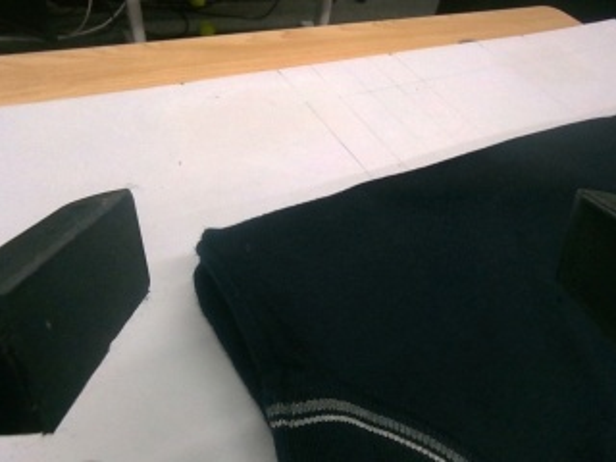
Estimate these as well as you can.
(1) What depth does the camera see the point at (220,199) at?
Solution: About 24.6 centimeters.
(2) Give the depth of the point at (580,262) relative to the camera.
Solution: About 7.7 centimeters.
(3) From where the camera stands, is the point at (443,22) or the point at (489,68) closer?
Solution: The point at (489,68).
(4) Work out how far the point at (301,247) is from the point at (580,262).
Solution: About 13.6 centimeters.
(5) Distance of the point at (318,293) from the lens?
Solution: About 19.2 centimeters.
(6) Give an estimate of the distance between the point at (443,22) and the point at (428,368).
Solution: About 47.1 centimeters.
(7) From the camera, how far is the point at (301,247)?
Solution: About 20.1 centimeters.
